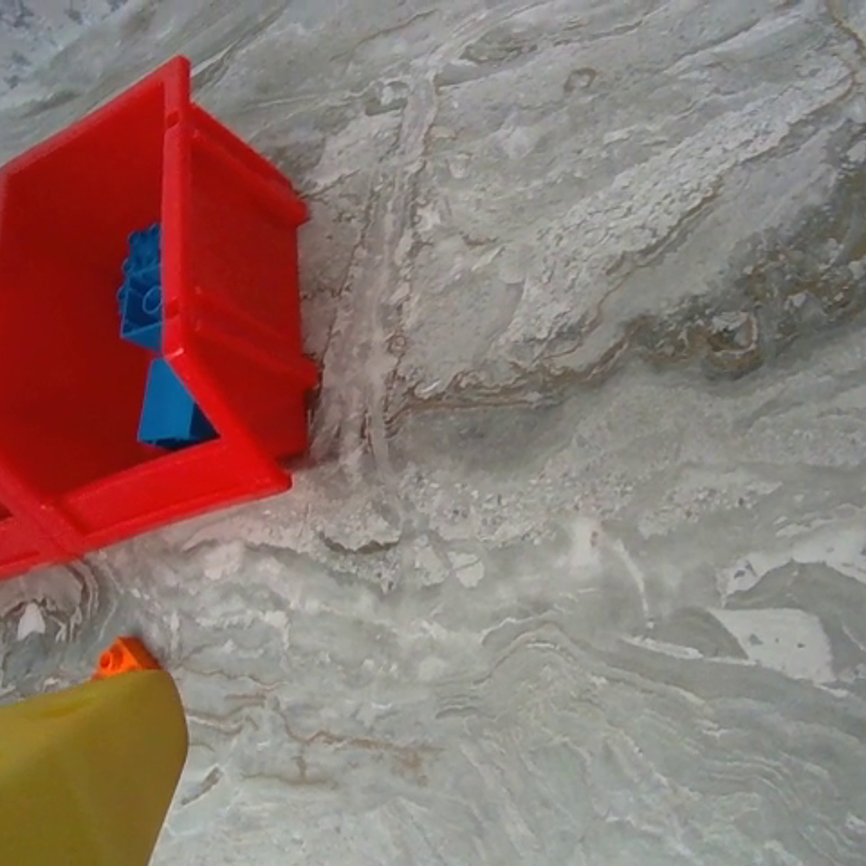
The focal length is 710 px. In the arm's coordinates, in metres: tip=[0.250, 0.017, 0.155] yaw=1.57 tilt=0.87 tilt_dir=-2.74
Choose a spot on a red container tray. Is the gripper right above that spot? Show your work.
Red container tray: pixel (53, 377)
Going straight down, the gripper lands at: (725, 683)
Gap right in the image ≈ -0.270 m
Gap up in the image ≈ 0.133 m
Image right, in the arm's axes = (cos(yaw), sin(yaw)) = (cos(1.57), sin(1.57)) = (0.001, 1.000)
Image up, in the arm's axes = (-sin(yaw), cos(yaw)) = (-1.000, 0.001)
Move = gap right · image right + gap up · image up = -0.270 · (0.001, 1.000) + 0.133 · (-1.000, 0.001) = (-0.133, -0.270) m
New position = tip + move = (0.250, 0.017) + (-0.133, -0.270) = (0.117, -0.253) m
Length of the move = √((-0.133)² + (-0.270)²) = 0.301 m
Lined up (within 0.02 m)? 0.301 ≥ 0.02, so no
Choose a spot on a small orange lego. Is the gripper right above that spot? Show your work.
Small orange lego: pixel (128, 650)
Going straight down, the gripper lands at: (725, 683)
Gap right in the image ≈ -0.257 m
Gap up in the image ≈ 0.017 m
Image right, in the arm's axes = (cos(yaw), sin(yaw)) = (cos(1.57), sin(1.57)) = (0.001, 1.000)
Image up, in the arm's axes = (-sin(yaw), cos(yaw)) = (-1.000, 0.001)
Move = gap right · image right + gap up · image up = -0.257 · (0.001, 1.000) + 0.017 · (-1.000, 0.001) = (-0.017, -0.257) m
New position = tip + move = (0.250, 0.017) + (-0.017, -0.257) = (0.233, -0.240) m
Length of the move = √((-0.017)² + (-0.257)²) = 0.258 m
Lined up (within 0.02 m)? 0.258 ≥ 0.02, so no
